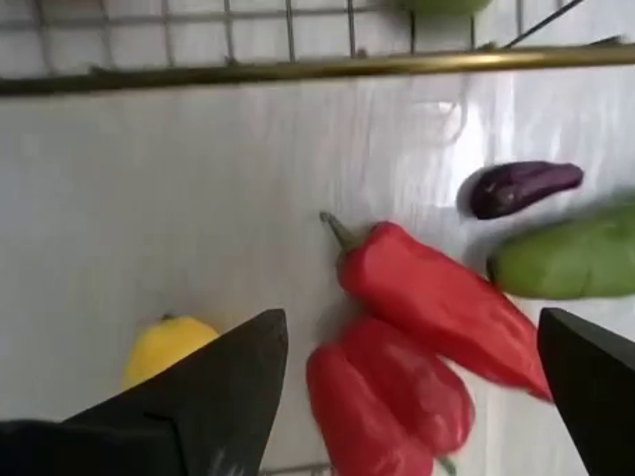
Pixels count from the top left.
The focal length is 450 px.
### Quick check: is the small purple eggplant located at (520, 187) too wide for fingers that open to 1.6 inches?
Nope.

### With the wrist camera held in place, toward which side should the small purple eggplant located at (520, 187) be moved to centre it horizontally in the image?
left

